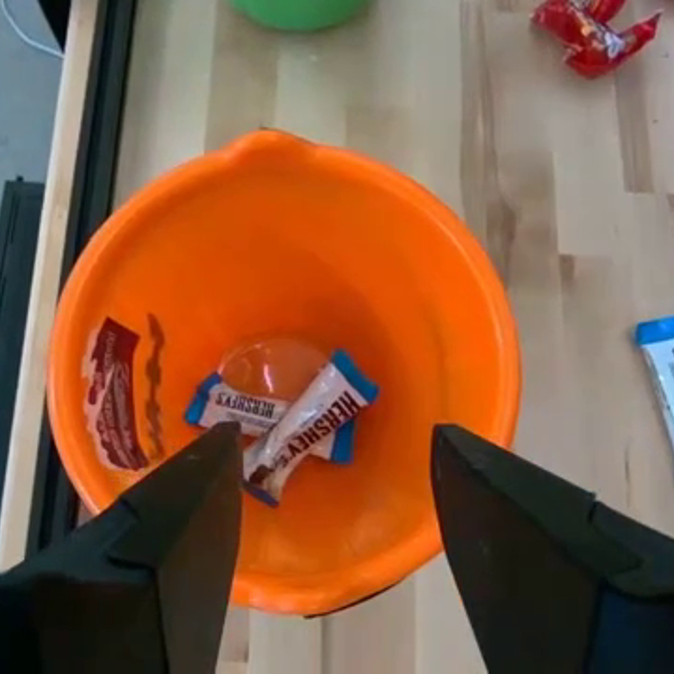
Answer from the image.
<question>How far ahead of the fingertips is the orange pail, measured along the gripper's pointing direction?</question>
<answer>About 183mm along the axis.</answer>
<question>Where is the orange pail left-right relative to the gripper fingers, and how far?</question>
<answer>12mm left to line up with the orange pail.</answer>
